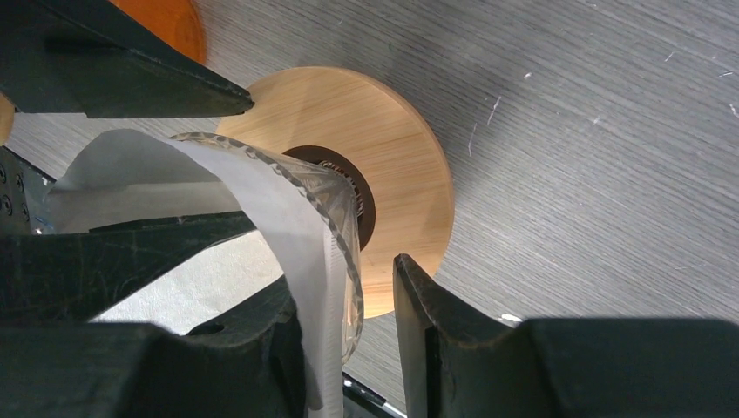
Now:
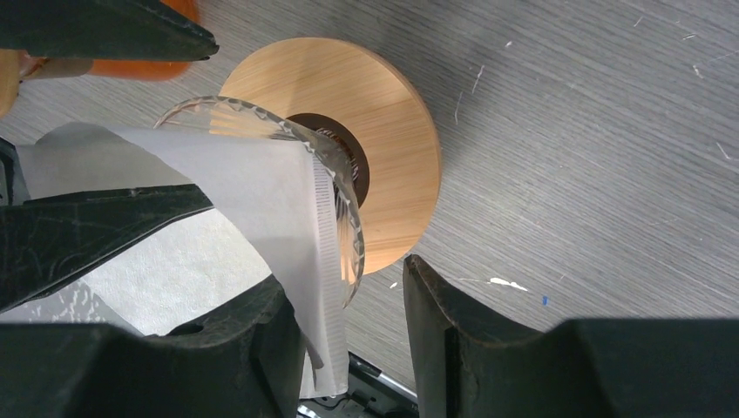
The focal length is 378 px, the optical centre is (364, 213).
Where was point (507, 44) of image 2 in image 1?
[526, 76]
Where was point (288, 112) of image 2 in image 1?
[289, 144]
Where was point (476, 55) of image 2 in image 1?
[492, 85]
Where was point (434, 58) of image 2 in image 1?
[448, 87]
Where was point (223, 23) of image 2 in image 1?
[230, 45]
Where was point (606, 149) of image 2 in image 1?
[631, 188]
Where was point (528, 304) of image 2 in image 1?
hidden
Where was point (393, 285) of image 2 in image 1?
hidden
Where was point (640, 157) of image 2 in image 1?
[668, 198]
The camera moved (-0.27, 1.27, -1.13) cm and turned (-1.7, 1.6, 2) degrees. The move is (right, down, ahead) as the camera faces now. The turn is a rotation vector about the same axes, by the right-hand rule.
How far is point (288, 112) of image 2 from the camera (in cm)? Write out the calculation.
Match in image 1: (289, 144)
Lens distortion: small
With the camera's turn undone = (289, 144) rotated by (1.7, -1.6, -2) degrees = (275, 135)
Disparity in y = 135 − 112 = 23 px
Pixels from centre = 135 − 213 = -78 px
Depth = (focal length × move down − pixels from centre × move ahead) / disparity = (378 × 1.27 − (-78) × (-1.13)) / 23 = (480.06 − 88.14) / 23 = 391.92 / 23 = 17.0 cm
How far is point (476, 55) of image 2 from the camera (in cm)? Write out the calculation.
Match in image 1: (492, 85)
Lens distortion: small
With the camera's turn undone = (492, 85) rotated by (1.7, -1.6, -2) degrees = (477, 69)
Disparity in y = 69 − 55 = 14 px
Pixels from centre = 69 − 213 = -144 px
Depth = (focal length × move down − pixels from centre × move ahead) / disparity = (378 × 1.27 − (-144) × (-1.13)) / 14 = (480.06 − 162.72) / 14 = 317.34 / 14 = 22.7 cm
